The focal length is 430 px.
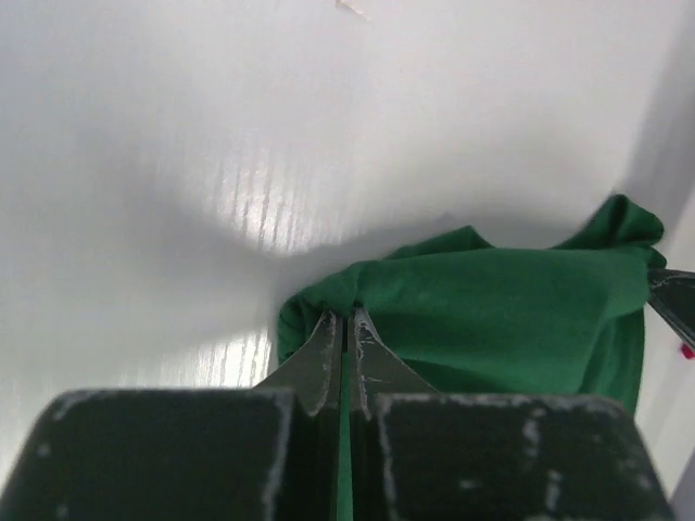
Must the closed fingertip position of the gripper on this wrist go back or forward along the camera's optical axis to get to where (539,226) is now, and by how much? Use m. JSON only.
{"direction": "forward", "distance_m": 0.053}

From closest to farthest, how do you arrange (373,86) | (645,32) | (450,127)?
1. (373,86)
2. (450,127)
3. (645,32)

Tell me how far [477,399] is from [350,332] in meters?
0.084

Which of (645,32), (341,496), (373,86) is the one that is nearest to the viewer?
(341,496)

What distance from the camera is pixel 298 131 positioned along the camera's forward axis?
0.124 meters

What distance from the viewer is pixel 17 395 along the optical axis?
106mm

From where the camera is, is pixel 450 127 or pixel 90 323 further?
pixel 450 127

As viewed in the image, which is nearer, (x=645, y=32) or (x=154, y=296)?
(x=154, y=296)

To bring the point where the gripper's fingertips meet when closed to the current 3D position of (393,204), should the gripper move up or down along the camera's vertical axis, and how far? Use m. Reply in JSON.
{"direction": "up", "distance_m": 0.037}

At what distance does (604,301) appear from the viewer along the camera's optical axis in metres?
0.208

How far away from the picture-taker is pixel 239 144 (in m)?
0.116

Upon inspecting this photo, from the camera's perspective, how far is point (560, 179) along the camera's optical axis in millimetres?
200

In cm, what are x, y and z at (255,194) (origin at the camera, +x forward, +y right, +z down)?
(12.2, -2.7, -1.8)

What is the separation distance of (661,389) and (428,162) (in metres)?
0.396

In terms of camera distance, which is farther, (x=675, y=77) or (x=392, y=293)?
(x=675, y=77)

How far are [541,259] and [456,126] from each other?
0.254ft

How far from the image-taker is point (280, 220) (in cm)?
12.9

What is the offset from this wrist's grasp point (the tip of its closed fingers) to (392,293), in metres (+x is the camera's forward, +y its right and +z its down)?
(0.013, 0.019, -0.004)

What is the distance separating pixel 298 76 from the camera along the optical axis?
0.389 ft

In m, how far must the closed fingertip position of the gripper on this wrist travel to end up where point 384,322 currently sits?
0.025

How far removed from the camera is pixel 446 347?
17.6 centimetres

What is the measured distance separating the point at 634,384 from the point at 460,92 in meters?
0.242

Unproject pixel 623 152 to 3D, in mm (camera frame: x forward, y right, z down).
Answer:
(222, 145, -56)

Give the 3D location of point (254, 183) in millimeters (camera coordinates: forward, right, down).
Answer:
(121, -27, -21)

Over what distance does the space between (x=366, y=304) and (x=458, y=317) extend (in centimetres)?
4.3

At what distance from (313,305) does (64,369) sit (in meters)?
0.071

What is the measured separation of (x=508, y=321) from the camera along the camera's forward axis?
18.4 cm
